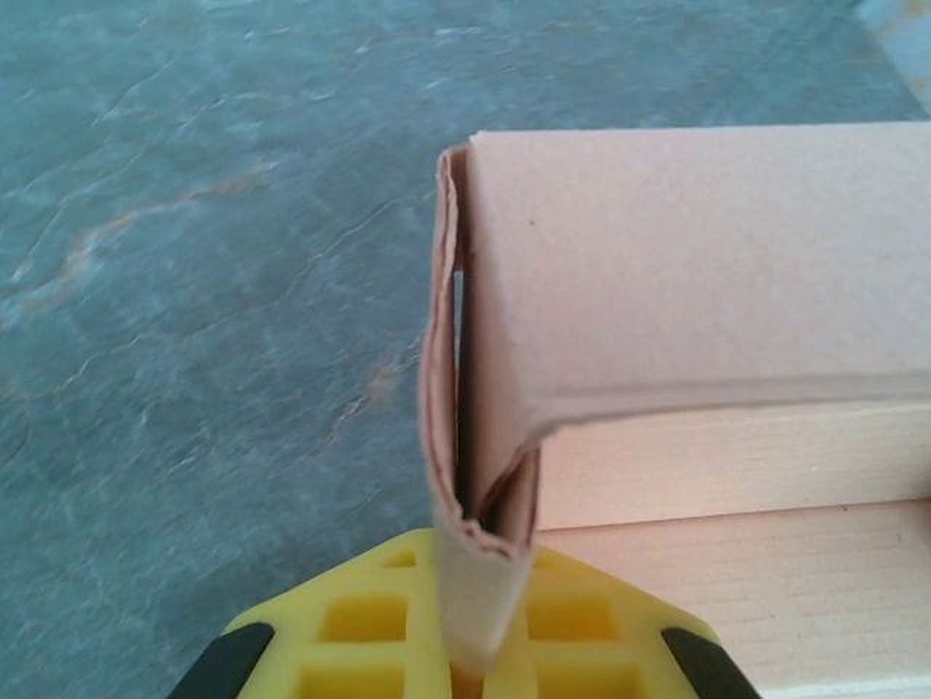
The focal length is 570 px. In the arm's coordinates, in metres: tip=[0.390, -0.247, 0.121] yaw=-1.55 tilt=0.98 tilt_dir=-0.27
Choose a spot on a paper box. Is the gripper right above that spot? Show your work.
Paper box: pixel (698, 291)
Going straight down, the gripper lands at: (338, 599)
Offset right in the picture ~ 0.010 m
Offset up in the picture ~ 0.025 m
Picture right, in the arm's axes = (cos(yaw), sin(yaw)) = (cos(-1.55), sin(-1.55)) = (0.021, -1.000)
Picture up, in the arm's axes = (-sin(yaw), cos(yaw)) = (1.000, 0.021)
Move = offset right * picture right + offset up * picture up = 0.010 * (0.021, -1.000) + 0.025 * (1.000, 0.021) = (0.025, -0.009) m
New position = tip + move = (0.390, -0.247) + (0.025, -0.009) = (0.415, -0.256) m
Length of the move = sqrt(0.025**2 + (-0.009)**2) = 0.027 m
Lined up (within 0.02 m)? 0.027 >= 0.02, so no
